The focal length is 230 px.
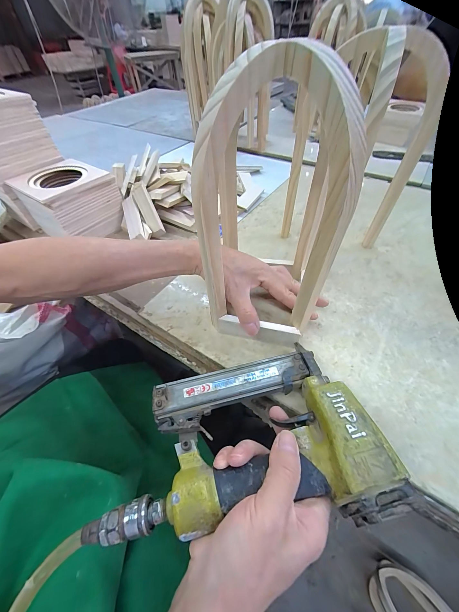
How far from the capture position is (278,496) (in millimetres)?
153

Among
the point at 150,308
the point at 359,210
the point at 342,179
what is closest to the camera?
the point at 342,179

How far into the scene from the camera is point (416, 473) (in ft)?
0.677

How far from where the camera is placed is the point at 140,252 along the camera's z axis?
10.33 inches

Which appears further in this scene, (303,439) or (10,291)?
(10,291)

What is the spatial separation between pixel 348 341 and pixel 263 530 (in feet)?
0.711

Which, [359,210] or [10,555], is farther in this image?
[359,210]

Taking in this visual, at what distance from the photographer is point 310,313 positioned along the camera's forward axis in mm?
260

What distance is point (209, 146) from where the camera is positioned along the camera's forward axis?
0.146 meters

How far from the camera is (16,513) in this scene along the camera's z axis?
8.47 inches

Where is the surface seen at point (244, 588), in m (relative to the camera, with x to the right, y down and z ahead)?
(0.008, 0.158, 0.131)

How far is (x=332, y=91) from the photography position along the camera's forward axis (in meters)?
0.130

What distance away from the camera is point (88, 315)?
530 millimetres

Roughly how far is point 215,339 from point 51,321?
30.7 cm

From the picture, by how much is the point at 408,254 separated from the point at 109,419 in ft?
1.871

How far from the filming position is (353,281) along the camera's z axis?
35.5 cm

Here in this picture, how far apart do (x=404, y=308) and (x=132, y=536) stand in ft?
1.242

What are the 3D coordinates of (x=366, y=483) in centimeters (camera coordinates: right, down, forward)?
(9.4, 12.2, 16.1)

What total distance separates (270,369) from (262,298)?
0.121 m

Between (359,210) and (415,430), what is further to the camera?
(359,210)

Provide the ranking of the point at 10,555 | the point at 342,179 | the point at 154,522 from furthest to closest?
the point at 10,555, the point at 154,522, the point at 342,179

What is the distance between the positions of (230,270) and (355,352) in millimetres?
179

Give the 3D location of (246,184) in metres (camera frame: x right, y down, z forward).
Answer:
(0.039, -0.282, 0.542)
